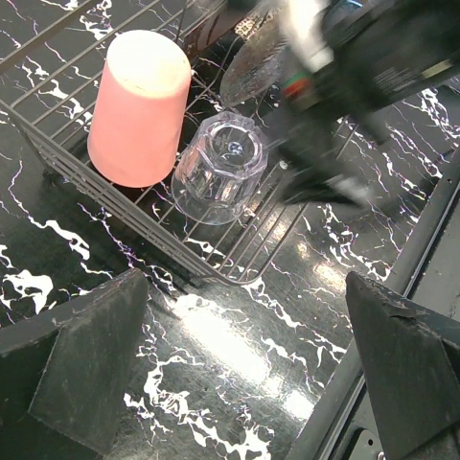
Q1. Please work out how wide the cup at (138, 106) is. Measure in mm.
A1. ~70 mm.

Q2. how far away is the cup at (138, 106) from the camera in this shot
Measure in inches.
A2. ~11.0 in.

